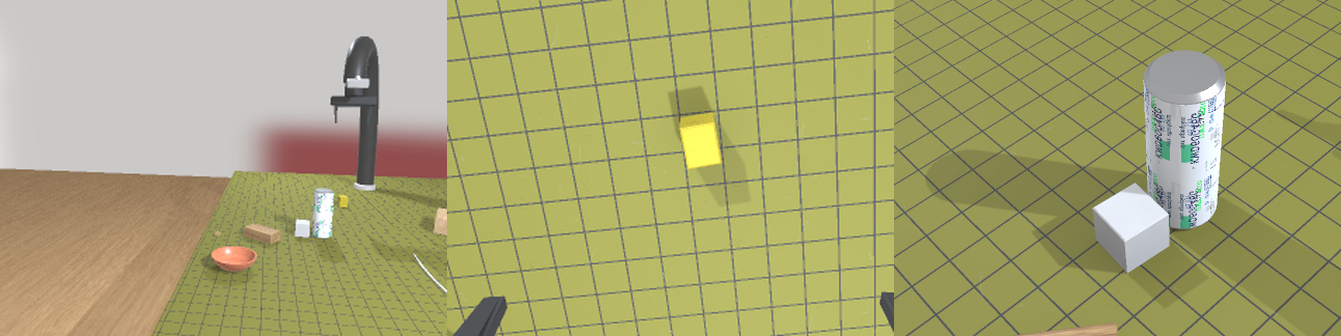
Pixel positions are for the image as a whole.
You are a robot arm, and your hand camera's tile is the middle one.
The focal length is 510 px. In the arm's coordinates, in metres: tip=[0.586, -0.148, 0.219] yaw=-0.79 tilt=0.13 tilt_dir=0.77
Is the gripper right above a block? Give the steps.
Block: at (700, 141)
Spot straight below the gripper: (690, 91)
Offset right in the picture ≈ 0.007 m
Offset up in the picture ≈ -0.033 m
Picture right, in the arm's axes = (cos(yaw), sin(yaw)) = (cos(-0.79), sin(-0.79)) = (0.704, -0.710)
Picture up, in the arm's axes = (-sin(yaw), cos(yaw)) = (0.710, 0.704)
Move = offset right × picture right + offset up × picture up = 0.007 × (0.704, -0.710) + (-0.033) × (0.710, 0.704) = (-0.019, -0.028) m
Target = tip + move = (0.586, -0.148) + (-0.019, -0.028) = (0.567, -0.176) m
Distance to move = √((-0.019)² + (-0.028)²) = 0.034 m
Lined up (within 0.02 m)? 0.034 ≥ 0.02, so no
